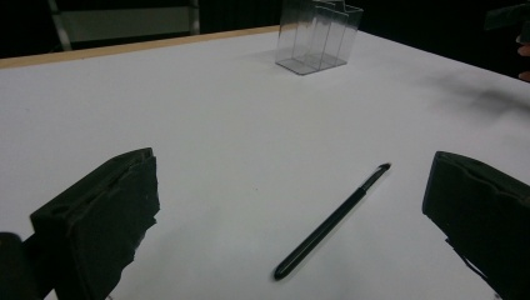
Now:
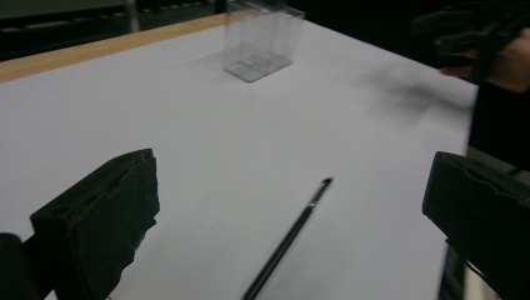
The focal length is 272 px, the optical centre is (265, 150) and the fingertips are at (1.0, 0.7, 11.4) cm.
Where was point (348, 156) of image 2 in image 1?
[408, 147]
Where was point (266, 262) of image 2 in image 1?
[305, 237]
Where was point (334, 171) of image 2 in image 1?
[391, 159]
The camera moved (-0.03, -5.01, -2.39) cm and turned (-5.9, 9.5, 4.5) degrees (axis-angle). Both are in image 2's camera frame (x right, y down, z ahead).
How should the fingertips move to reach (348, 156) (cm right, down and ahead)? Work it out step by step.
Match in image 1: (408, 147)
Lens distortion: small
Corrected for the turn = (408, 147) rotated by (5.9, -9.5, -4.5) degrees = (354, 111)
Disparity in y = 111 - 156 = -45 px
Pixels from centre = 111 - 150 = -39 px
Depth = (focal length · move down - pixels from centre · move ahead) / disparity = (272 · (-5.01) - (-39) · (-2.39)) / (-45) = (-1362.72 - 93.21) / (-45) = -1455.93 / (-45) = 32.4 cm
Right of the camera = (x - centre x) · depth / focal length = (348 - 265) · 32.4 / 272 = 9.9 cm
Down from the camera = (y - centre y) · depth / focal length = (156 - 150) · 32.4 / 272 = 0.7 cm
Offset = (right, down, depth) - fingertips = (9.9, 0.7, 32.4) - (1.0, 0.7, 11.4) = (8.9, 0.0, 21.0) cm
Is that point where the fingertips would close? no
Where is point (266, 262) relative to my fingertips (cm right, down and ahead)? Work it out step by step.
Match in image 1: (305, 237)
Lens distortion: small
Corrected for the turn = (305, 237) rotated by (5.9, -9.5, -4.5) degrees = (265, 205)
Disparity in y = 205 - 262 = -57 px
Pixels from centre = 205 - 150 = 55 px
Depth = (focal length · move down - pixels from centre · move ahead) / disparity = (272 · (-5.01) - 55 · (-2.39)) / (-57) = (-1362.72 - (-131.45)) / (-57) = -1231.27 / (-57) = 21.6 cm
Right of the camera = (x - centre x) · depth / focal length = (266 - 265) · 21.6 / 272 = 0.1 cm
Down from the camera = (y - centre y) · depth / focal length = (262 - 150) · 21.6 / 272 = 8.9 cm
Offset = (right, down, depth) - fingertips = (0.1, 8.9, 21.6) - (1.0, 0.7, 11.4) = (-0.9, 8.2, 10.2) cm
Is that point where the fingertips would close? no
